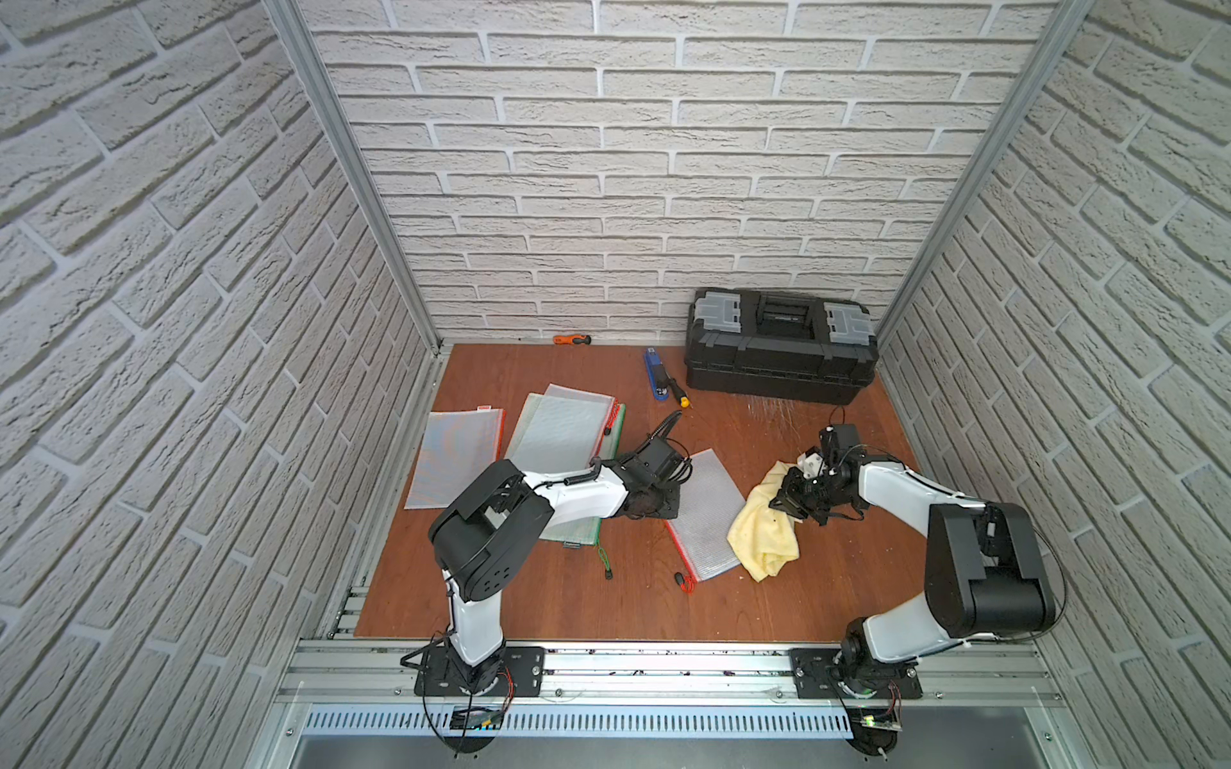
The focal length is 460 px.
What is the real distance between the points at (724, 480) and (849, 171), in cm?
67.0
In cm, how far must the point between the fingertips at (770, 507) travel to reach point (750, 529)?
6.0
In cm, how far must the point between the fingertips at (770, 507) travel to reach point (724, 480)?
11.1
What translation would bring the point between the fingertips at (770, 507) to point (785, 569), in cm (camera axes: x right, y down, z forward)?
1.3, 10.2, -5.5
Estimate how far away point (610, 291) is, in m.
1.155
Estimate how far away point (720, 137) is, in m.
0.868
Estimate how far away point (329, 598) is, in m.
0.858
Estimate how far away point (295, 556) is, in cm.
76.3
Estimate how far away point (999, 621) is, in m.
0.451
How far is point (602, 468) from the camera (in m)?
0.673
